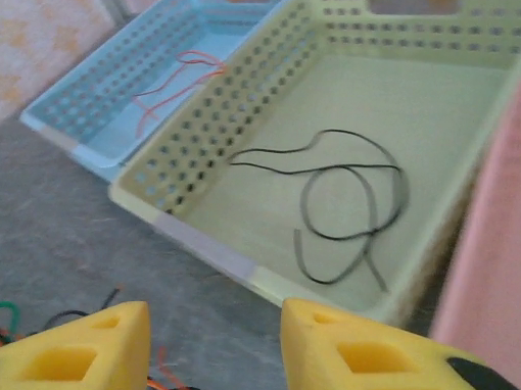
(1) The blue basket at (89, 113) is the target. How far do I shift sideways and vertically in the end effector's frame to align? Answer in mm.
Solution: 154 millimetres left, 85 millimetres down
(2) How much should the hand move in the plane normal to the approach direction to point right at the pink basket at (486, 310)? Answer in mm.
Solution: 153 millimetres right, 96 millimetres down
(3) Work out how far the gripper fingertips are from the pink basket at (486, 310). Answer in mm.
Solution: roughly 204 millimetres
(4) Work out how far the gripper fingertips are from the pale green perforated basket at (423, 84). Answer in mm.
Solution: roughly 339 millimetres
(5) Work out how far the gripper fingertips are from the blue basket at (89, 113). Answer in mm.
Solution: roughly 445 millimetres
